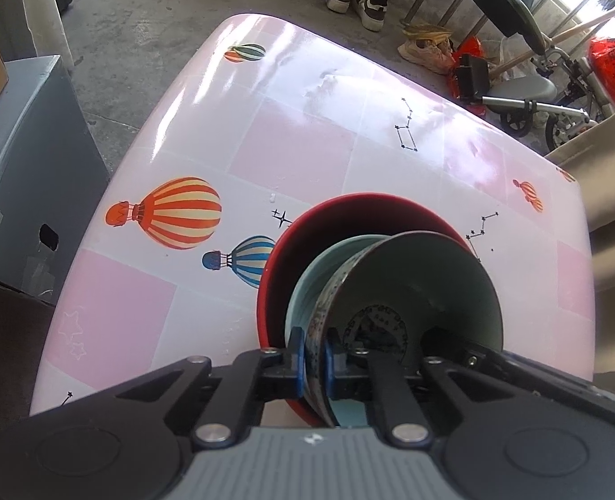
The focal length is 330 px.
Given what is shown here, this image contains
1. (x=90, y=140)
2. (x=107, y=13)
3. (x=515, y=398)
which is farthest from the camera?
(x=107, y=13)

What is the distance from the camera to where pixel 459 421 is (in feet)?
0.20

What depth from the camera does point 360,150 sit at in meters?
0.30

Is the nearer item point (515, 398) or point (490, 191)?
point (515, 398)

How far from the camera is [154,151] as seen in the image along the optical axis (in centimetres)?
25.2

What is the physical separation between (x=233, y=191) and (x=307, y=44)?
21.8 centimetres

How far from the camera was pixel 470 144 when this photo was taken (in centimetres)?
35.5

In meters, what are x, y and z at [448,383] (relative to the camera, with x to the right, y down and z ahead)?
(0.037, 0.035, 0.076)

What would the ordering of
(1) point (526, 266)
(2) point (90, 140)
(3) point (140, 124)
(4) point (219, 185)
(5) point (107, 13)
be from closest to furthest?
1. (4) point (219, 185)
2. (1) point (526, 266)
3. (2) point (90, 140)
4. (3) point (140, 124)
5. (5) point (107, 13)

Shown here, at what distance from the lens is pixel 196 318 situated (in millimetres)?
222

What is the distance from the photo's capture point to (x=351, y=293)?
0.607 feet

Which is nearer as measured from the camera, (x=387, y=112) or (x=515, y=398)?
(x=515, y=398)

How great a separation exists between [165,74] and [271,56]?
74.0cm

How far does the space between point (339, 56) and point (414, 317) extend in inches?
12.31

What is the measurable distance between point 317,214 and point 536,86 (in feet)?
2.99

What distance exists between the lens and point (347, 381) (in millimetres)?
93

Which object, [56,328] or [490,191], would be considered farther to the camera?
[490,191]

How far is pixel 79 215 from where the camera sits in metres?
0.56

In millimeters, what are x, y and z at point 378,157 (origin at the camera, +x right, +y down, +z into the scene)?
(68, -89, 307)

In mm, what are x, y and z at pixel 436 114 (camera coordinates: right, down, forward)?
(155, -164, 357)

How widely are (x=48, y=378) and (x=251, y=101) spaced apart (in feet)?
0.97

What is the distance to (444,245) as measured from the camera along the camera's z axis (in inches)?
6.29

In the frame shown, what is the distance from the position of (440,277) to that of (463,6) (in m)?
1.58
